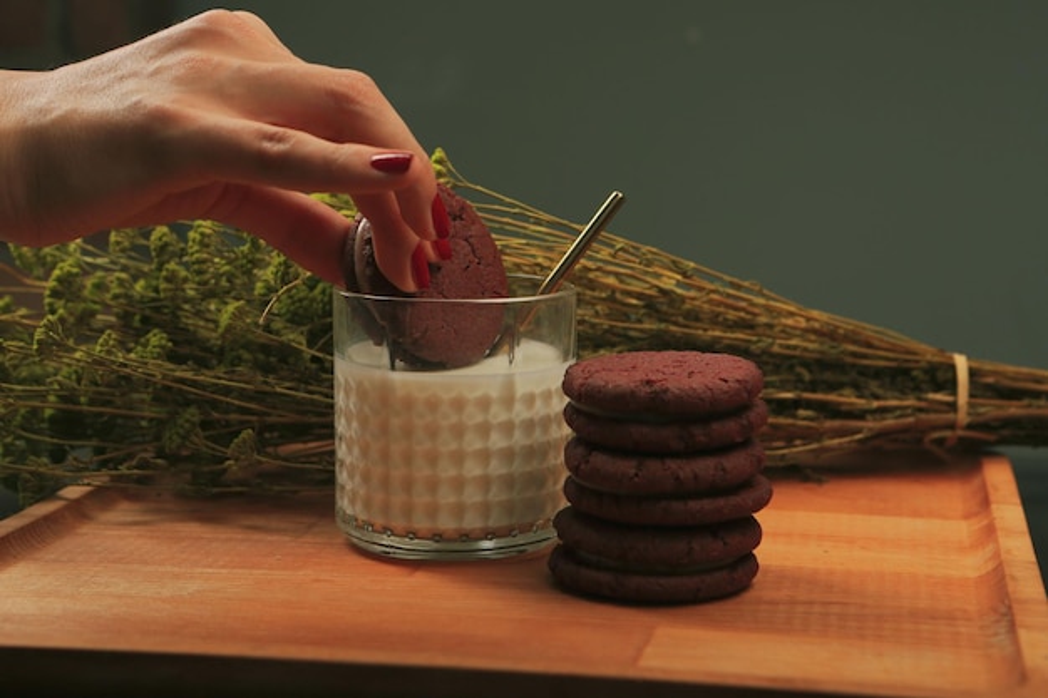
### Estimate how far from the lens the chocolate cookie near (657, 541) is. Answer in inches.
27.5 inches

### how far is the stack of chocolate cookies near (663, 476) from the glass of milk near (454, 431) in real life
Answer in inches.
3.5 inches

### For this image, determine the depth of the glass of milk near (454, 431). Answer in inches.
29.4 inches

